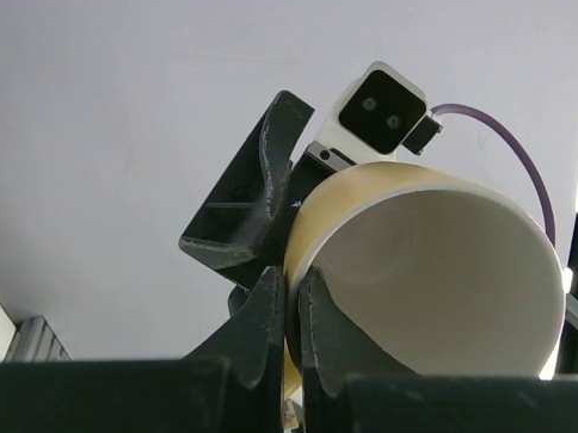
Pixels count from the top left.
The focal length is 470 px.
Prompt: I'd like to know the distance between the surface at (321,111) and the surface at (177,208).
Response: 0.245 meters

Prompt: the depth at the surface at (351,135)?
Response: 0.289 meters

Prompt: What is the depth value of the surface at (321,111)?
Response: 0.637 meters

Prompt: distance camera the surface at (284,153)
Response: 0.225 meters

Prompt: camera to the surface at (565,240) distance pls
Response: 0.852 meters

